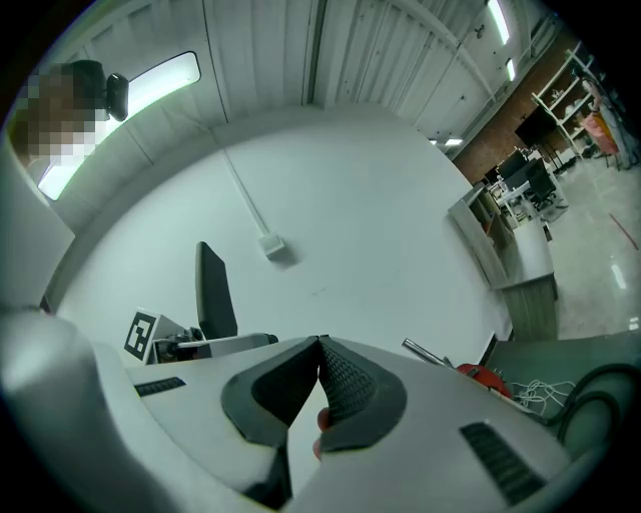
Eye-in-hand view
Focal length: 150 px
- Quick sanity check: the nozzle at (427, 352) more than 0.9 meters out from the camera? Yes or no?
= no
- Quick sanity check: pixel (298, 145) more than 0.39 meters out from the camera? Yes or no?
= yes
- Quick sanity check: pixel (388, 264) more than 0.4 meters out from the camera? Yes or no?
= yes
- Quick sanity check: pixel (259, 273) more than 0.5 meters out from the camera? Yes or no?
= yes
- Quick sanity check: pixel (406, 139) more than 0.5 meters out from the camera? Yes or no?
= yes
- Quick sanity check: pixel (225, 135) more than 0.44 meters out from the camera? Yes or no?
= yes
